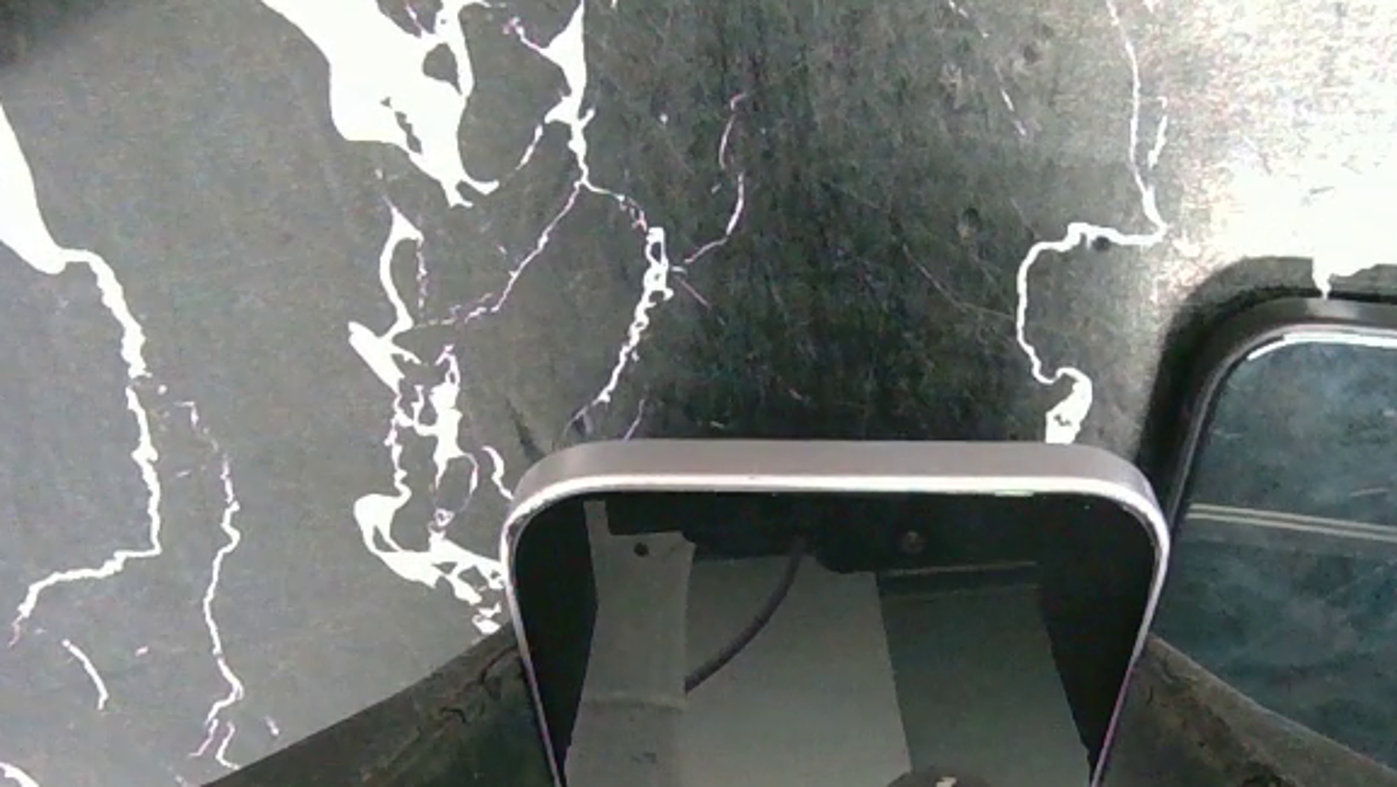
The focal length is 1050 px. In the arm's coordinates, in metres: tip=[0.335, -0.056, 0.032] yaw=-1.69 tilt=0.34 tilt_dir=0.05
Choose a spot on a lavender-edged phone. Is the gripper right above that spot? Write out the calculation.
Lavender-edged phone: at (836, 720)
Where the gripper would land: (833, 633)
Gap right in the image ≈ 0.002 m
Gap up in the image ≈ 0.002 m
Image right, in the arm's axes = (cos(yaw), sin(yaw)) = (cos(-1.69), sin(-1.69)) = (-0.119, -0.993)
Image up, in the arm's axes = (-sin(yaw), cos(yaw)) = (0.993, -0.119)
Move = gap right · image right + gap up · image up = 0.002 · (-0.119, -0.993) + 0.002 · (0.993, -0.119) = (0.002, -0.002) m
Target = tip + move = (0.335, -0.056) + (0.002, -0.002) = (0.337, -0.058) m
Distance to move = √(0.002² + (-0.002)²) = 0.003 m
Lined up (within 0.02 m)? 0.003 < 0.02, so yes
